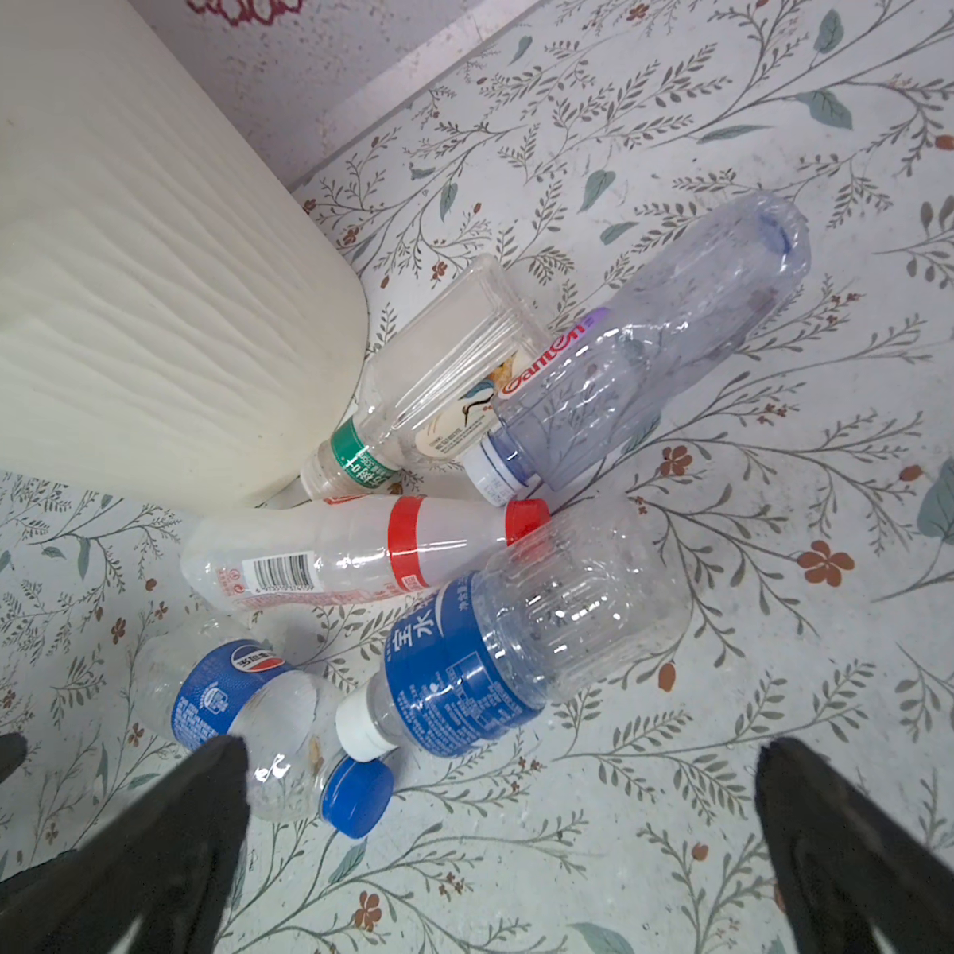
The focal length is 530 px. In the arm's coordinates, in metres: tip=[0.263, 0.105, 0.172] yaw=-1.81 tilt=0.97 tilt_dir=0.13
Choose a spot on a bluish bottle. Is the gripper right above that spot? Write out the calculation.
Bluish bottle: pixel (649, 331)
Where the gripper would land: (675, 734)
Offset right in the image: about 0.017 m (measured in the arm's xy plane; from this camera angle, the point appears left of the landing spot)
Offset up in the image: about 0.152 m
Image right, in the arm's axes = (cos(yaw), sin(yaw)) = (cos(-1.81), sin(-1.81)) = (-0.237, -0.972)
Image up, in the arm's axes = (-sin(yaw), cos(yaw)) = (0.972, -0.237)
Move = offset right * image right + offset up * image up = 0.017 * (-0.237, -0.972) + 0.152 * (0.972, -0.237) = (0.144, -0.053) m
Goal = tip + move = (0.263, 0.105) + (0.144, -0.053) = (0.407, 0.052) m
Distance to move = sqrt(0.144^2 + (-0.053)^2) = 0.153 m
Lined up (within 0.02 m)? 0.153 >= 0.02, so no
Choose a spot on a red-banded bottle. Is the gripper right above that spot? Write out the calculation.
Red-banded bottle: pixel (343, 558)
Where the gripper would land: (675, 734)
Offset right in the image: about -0.142 m
Offset up in the image: about 0.075 m
Image right, in the arm's axes = (cos(yaw), sin(yaw)) = (cos(-1.81), sin(-1.81)) = (-0.237, -0.972)
Image up, in the arm's axes = (-sin(yaw), cos(yaw)) = (0.972, -0.237)
Move = offset right * image right + offset up * image up = -0.142 * (-0.237, -0.972) + 0.075 * (0.972, -0.237) = (0.107, 0.120) m
Goal = tip + move = (0.263, 0.105) + (0.107, 0.120) = (0.370, 0.225) m
Distance to move = sqrt(0.107^2 + 0.120^2) = 0.161 m
Lined up (within 0.02 m)? 0.161 >= 0.02, so no
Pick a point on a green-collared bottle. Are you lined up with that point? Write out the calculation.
Green-collared bottle: pixel (442, 371)
Where the gripper would land: (675, 734)
Offset right in the image: about -0.083 m
Offset up in the image: about 0.156 m
Image right, in the arm's axes = (cos(yaw), sin(yaw)) = (cos(-1.81), sin(-1.81)) = (-0.237, -0.972)
Image up, in the arm's axes = (-sin(yaw), cos(yaw)) = (0.972, -0.237)
Move = offset right * image right + offset up * image up = -0.083 * (-0.237, -0.972) + 0.156 * (0.972, -0.237) = (0.171, 0.044) m
Goal = tip + move = (0.263, 0.105) + (0.171, 0.044) = (0.434, 0.149) m
Distance to move = sqrt(0.171^2 + 0.044^2) = 0.177 m
Lined up (within 0.02 m)? 0.177 >= 0.02, so no
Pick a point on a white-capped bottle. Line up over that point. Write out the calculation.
White-capped bottle: pixel (494, 653)
Where the gripper would land: (675, 734)
Offset right in the image: about -0.053 m
Offset up in the image: about 0.028 m
Image right, in the arm's axes = (cos(yaw), sin(yaw)) = (cos(-1.81), sin(-1.81)) = (-0.237, -0.972)
Image up, in the arm's axes = (-sin(yaw), cos(yaw)) = (0.972, -0.237)
Move = offset right * image right + offset up * image up = -0.053 * (-0.237, -0.972) + 0.028 * (0.972, -0.237) = (0.040, 0.045) m
Goal = tip + move = (0.263, 0.105) + (0.040, 0.045) = (0.303, 0.150) m
Distance to move = sqrt(0.040^2 + 0.045^2) = 0.060 m
Lined up to begin with (within 0.02 m)? 0.060 >= 0.02, so no
